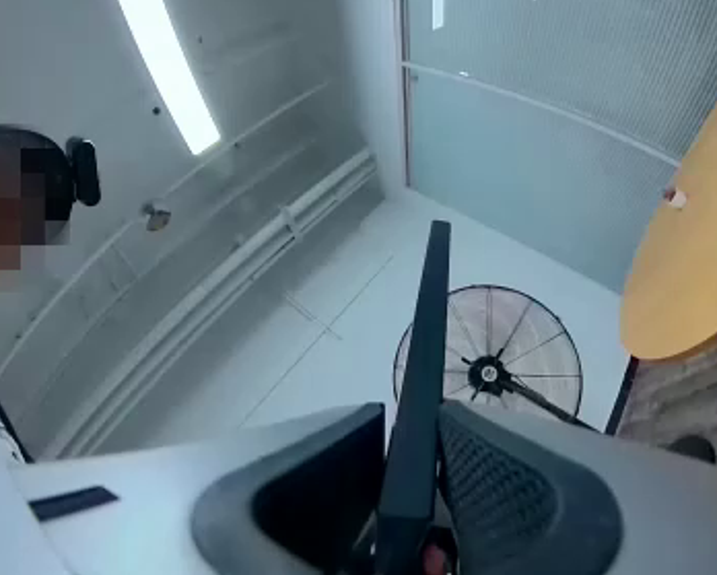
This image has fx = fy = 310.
By my estimate, the spot at (400, 291) is 8.0 feet from the camera.
The spot at (559, 182) and the spot at (462, 238) sit about 3.2 feet from each other.
In camera coordinates, the spot at (559, 182) has a depth of 5.3 feet.
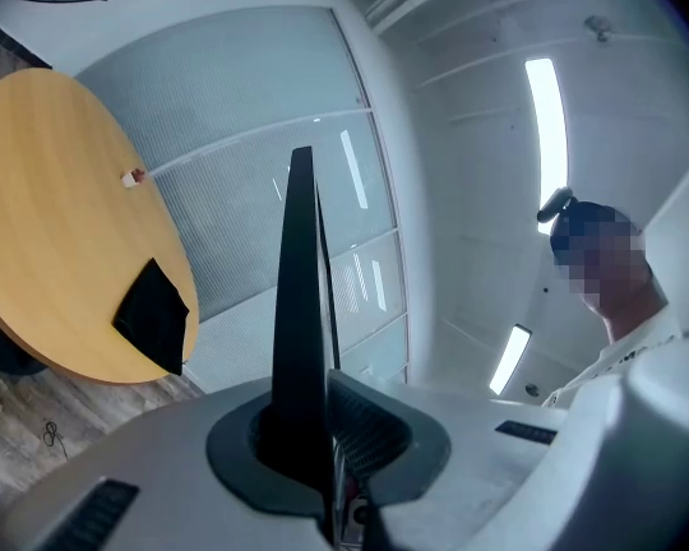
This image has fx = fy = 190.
By my estimate, the spot at (204, 211) is 3.4 feet from the camera.
The spot at (341, 337) and the spot at (448, 171) sit about 7.6 feet from each other.
In camera coordinates, the spot at (448, 171) has a depth of 6.8 feet.
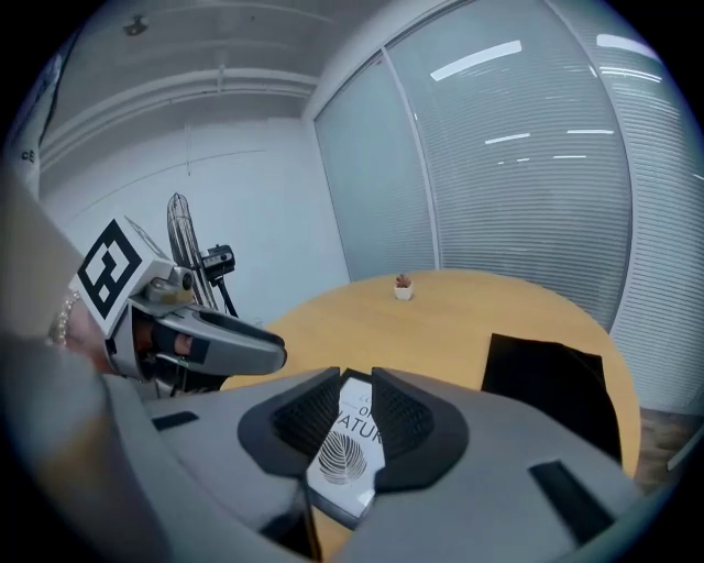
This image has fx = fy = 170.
By my estimate, the spot at (257, 198) is 4.8 feet from the camera.
The spot at (419, 387) and the spot at (370, 269) sit about 5.3 feet from each other.
In camera coordinates, the spot at (316, 161) has a depth of 5.5 feet.
